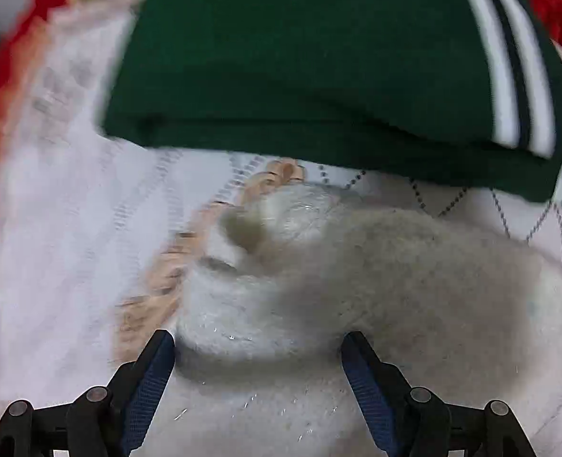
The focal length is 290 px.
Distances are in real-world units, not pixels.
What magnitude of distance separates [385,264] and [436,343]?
0.042m

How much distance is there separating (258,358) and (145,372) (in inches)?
1.83

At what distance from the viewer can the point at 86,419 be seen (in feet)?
0.162

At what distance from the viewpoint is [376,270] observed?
0.360 feet

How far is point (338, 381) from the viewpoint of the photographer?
0.111 metres

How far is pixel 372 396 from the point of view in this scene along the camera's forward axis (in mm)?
76

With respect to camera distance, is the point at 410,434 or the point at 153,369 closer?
the point at 410,434

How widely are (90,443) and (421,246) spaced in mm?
127

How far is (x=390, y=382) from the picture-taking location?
0.243 ft

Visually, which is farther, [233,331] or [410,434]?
[233,331]

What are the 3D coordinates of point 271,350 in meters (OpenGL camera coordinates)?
(-0.003, -0.047, -0.107)

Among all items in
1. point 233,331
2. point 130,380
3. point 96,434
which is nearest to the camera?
point 96,434

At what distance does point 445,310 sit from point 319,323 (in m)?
0.054

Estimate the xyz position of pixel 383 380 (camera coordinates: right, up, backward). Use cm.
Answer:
(3.2, -4.4, -7.6)

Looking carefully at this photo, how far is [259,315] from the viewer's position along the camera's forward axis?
105mm

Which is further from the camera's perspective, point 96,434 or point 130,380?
point 130,380

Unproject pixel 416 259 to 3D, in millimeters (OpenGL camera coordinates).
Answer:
(55, -12, -109)

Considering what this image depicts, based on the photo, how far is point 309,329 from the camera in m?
0.106

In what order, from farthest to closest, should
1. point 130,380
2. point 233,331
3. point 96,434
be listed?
point 233,331, point 130,380, point 96,434

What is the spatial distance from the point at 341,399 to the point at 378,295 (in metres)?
0.050

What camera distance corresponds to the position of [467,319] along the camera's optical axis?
10.3cm

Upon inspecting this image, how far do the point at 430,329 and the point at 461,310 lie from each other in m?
0.017

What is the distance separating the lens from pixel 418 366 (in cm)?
10.3
